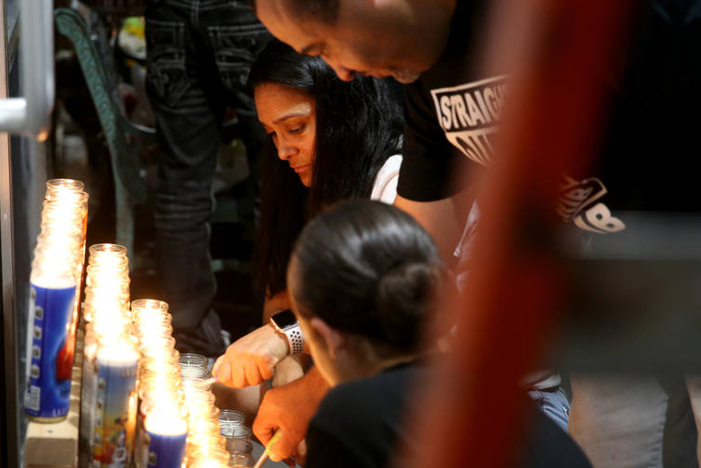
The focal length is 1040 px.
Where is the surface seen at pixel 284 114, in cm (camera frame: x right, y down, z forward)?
(-16, -29, 249)

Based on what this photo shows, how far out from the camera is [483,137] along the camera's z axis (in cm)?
178

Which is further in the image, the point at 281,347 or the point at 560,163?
the point at 281,347

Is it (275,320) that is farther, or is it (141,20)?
(141,20)

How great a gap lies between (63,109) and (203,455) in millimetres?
3684

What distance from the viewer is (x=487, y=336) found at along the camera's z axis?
478mm

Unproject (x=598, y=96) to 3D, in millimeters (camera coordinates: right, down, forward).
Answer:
(106, -59, 451)

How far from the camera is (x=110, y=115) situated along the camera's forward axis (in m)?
3.94

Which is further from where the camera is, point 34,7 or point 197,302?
point 197,302

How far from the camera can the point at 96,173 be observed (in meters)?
5.04

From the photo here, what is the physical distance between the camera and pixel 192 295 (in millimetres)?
3746

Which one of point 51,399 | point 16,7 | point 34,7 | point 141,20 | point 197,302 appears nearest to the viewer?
point 34,7

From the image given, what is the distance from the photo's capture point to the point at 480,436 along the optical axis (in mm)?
496

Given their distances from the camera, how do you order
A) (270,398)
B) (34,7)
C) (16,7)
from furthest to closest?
(16,7) > (270,398) > (34,7)

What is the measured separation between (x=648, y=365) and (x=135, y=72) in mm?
4705

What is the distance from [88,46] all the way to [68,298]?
7.25 ft

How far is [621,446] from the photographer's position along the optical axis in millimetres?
2451

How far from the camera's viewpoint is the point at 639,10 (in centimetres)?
141

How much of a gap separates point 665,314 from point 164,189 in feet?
11.2

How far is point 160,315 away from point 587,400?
1011mm

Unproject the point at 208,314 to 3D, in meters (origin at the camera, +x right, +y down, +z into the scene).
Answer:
(-0.52, 0.29, 3.80)

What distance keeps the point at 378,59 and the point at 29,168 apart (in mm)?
2090

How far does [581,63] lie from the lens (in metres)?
0.44
